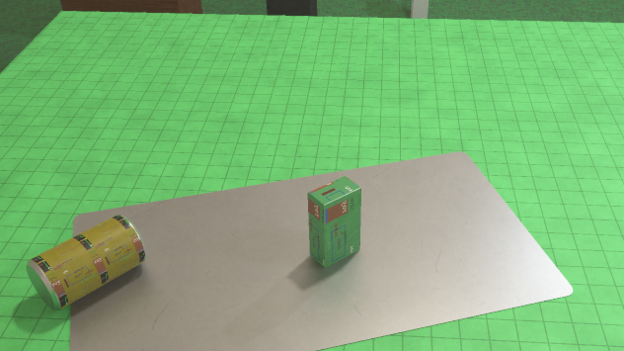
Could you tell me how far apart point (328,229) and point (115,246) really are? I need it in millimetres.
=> 249
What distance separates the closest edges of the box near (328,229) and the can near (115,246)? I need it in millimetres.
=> 198
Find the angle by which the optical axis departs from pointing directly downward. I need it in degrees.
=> 55
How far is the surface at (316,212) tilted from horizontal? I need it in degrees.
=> 90
